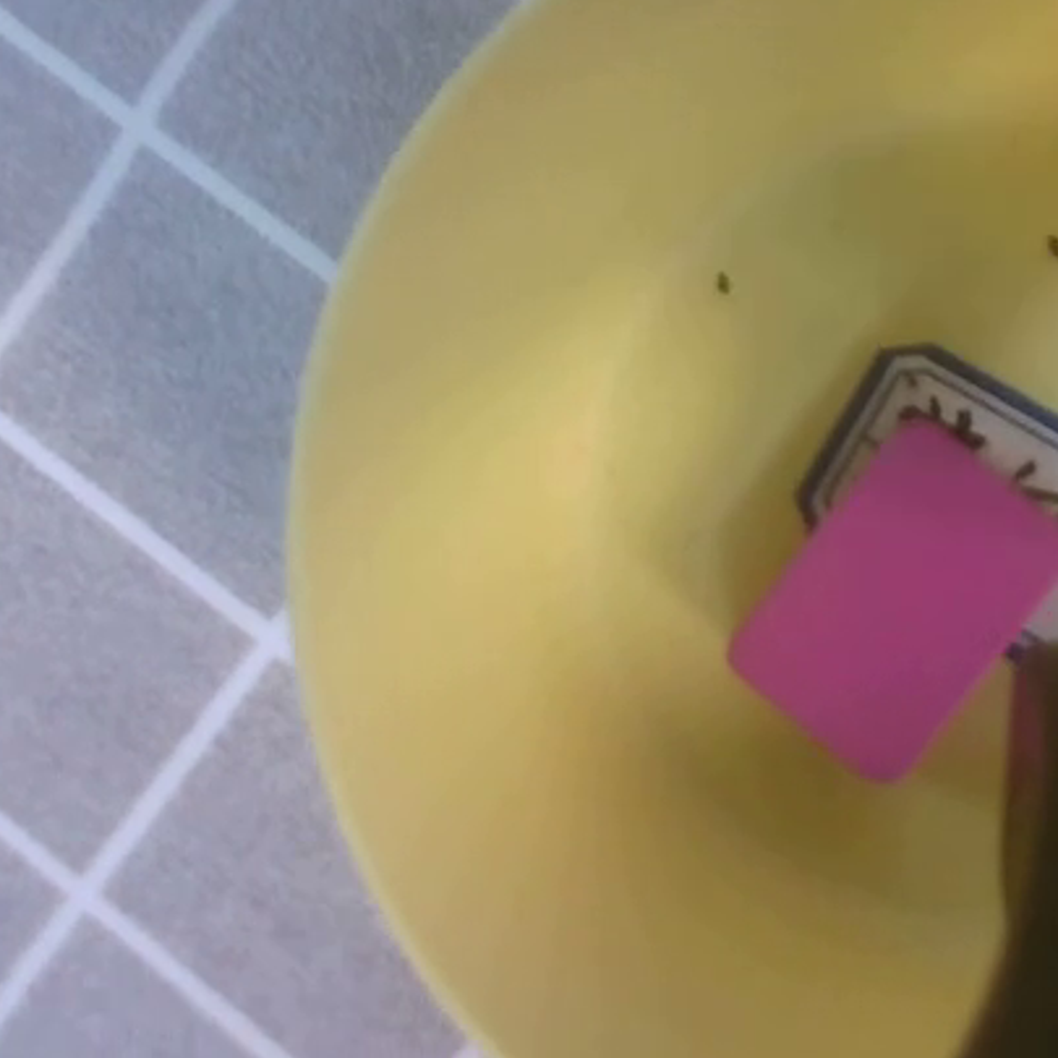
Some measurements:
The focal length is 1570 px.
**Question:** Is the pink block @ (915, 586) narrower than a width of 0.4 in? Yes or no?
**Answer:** No.

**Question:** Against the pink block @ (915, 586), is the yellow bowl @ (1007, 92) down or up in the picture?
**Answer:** Up.

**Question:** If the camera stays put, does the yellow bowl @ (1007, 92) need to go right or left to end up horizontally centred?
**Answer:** Left.

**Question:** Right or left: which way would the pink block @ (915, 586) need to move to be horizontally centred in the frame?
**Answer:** Left.

